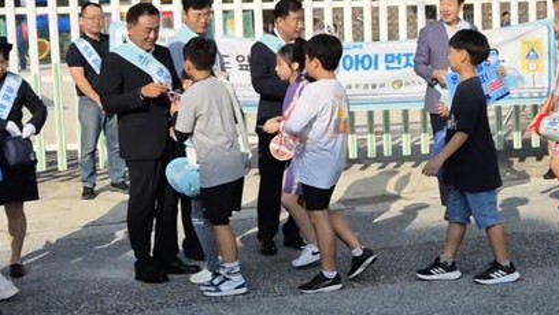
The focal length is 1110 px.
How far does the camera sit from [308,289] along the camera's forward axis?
651 centimetres

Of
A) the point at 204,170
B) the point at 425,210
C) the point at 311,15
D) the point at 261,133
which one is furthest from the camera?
the point at 311,15

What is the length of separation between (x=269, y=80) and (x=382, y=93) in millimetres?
3318

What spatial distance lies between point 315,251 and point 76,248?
1.86m

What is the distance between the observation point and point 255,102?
34.0 feet

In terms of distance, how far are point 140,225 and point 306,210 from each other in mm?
1039

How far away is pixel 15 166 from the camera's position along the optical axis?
6766mm

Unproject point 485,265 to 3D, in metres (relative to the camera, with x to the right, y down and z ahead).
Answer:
(1.31, 0.68, 7.11)

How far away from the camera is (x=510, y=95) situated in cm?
1071

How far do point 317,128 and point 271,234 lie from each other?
1371 millimetres

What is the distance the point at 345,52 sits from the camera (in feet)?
34.3

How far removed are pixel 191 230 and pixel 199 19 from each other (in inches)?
56.5

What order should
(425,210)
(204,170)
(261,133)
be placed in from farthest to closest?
(425,210), (261,133), (204,170)

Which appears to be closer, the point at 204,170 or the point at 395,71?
the point at 204,170

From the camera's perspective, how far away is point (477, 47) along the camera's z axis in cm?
654

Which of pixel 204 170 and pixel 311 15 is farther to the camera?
pixel 311 15

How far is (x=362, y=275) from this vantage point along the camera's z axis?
271 inches

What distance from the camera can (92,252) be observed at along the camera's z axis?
7785 millimetres

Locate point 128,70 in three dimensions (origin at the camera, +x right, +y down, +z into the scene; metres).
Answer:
(-0.93, -0.53, 6.78)

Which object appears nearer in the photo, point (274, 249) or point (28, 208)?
point (274, 249)

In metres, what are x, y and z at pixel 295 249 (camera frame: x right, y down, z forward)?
(0.11, 0.65, 7.77)

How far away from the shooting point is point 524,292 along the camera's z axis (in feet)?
21.1

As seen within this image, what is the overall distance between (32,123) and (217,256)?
1.42 m
